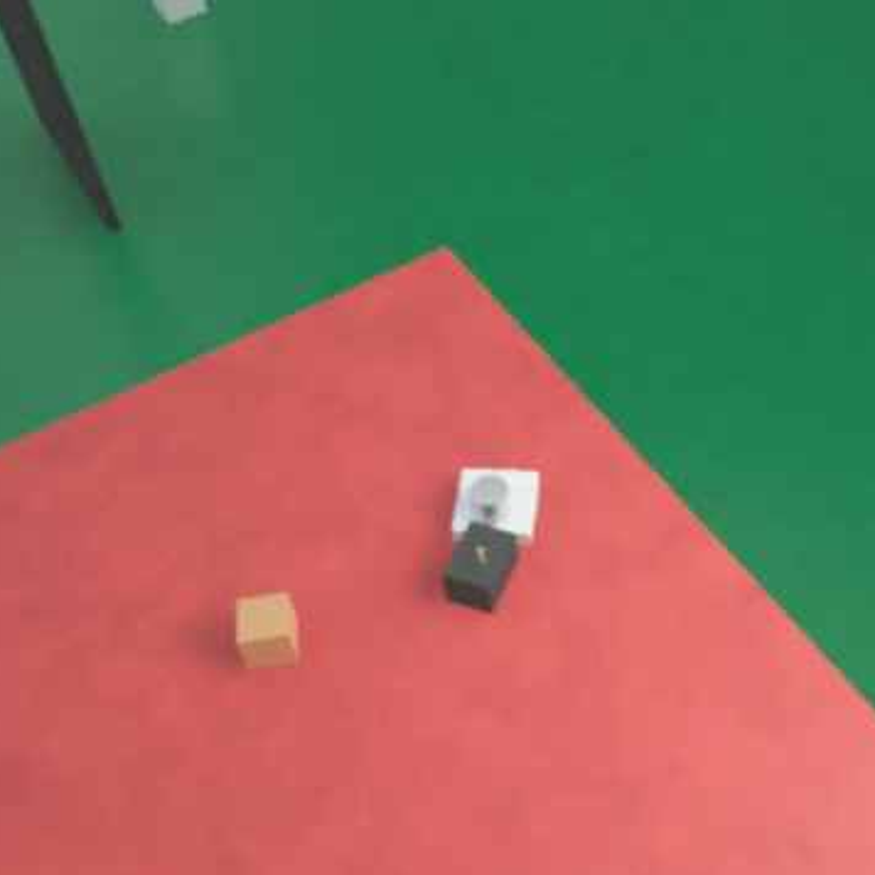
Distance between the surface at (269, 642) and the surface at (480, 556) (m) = 0.20
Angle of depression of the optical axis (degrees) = 49
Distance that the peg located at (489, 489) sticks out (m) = 0.03
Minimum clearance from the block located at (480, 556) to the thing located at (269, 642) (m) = 0.14
